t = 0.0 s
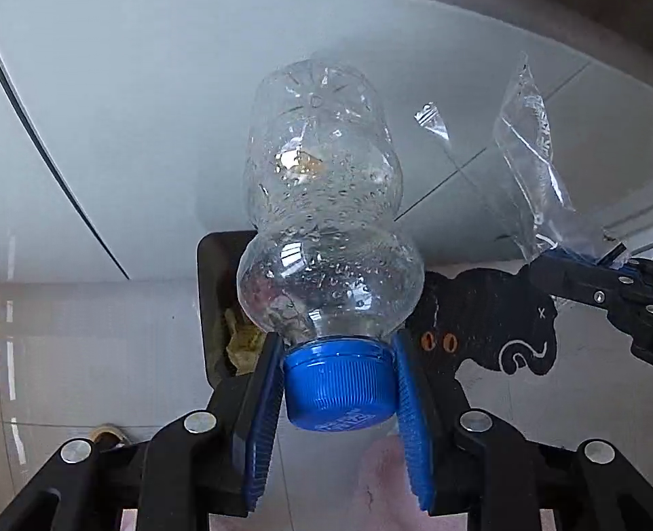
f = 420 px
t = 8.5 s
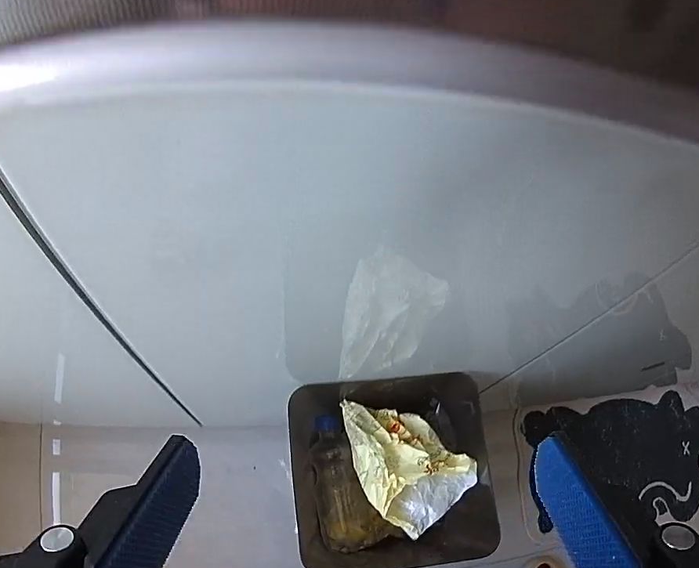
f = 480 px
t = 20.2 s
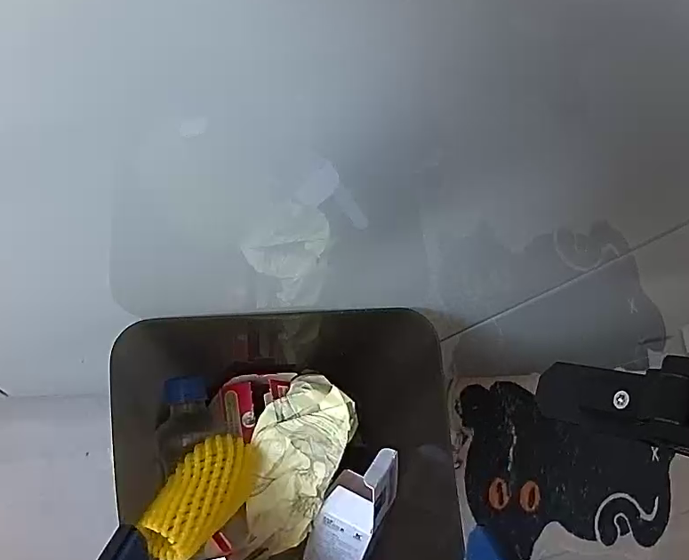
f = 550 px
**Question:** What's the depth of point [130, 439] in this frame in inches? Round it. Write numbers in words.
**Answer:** eleven inches

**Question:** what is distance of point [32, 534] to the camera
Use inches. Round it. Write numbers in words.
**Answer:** twenty inches

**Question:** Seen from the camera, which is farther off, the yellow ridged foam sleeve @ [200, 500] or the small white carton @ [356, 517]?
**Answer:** the small white carton

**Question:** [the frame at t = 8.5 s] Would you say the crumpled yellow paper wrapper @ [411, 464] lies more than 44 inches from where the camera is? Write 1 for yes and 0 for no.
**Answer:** 0

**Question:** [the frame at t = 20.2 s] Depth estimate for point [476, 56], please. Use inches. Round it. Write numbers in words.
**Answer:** five inches

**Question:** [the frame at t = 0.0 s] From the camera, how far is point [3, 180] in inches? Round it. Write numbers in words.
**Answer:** eleven inches

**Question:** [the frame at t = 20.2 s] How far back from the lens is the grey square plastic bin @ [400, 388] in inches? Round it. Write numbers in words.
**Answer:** fourteen inches

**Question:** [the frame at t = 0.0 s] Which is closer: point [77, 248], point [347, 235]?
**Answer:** point [347, 235]

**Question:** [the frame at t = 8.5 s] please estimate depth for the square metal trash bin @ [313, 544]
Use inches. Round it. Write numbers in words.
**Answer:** sixteen inches

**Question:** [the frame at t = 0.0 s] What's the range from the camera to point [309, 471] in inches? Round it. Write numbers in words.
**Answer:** thirty-one inches

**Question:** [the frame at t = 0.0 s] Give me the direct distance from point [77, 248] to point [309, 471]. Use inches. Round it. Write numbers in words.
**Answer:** twenty-four inches

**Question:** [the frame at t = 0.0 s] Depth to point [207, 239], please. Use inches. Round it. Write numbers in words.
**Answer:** nineteen inches

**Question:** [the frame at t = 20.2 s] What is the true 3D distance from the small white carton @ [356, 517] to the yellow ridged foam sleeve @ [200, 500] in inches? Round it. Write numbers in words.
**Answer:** four inches

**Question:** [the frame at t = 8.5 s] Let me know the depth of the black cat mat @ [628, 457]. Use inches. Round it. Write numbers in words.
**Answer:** thirty-three inches

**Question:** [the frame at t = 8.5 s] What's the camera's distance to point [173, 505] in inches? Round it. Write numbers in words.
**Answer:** four inches

